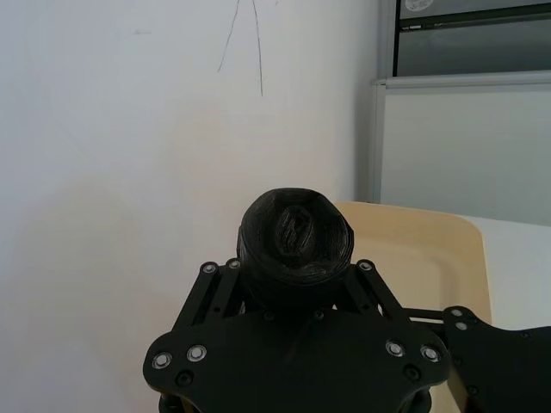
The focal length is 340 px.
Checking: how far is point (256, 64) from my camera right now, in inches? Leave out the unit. 15.8
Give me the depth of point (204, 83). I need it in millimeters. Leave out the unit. 318
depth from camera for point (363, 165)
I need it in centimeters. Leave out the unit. 98.4
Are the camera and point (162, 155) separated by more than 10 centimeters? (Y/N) Y
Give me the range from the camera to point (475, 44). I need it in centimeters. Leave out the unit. 101.1
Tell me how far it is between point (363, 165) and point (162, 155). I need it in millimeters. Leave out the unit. 793
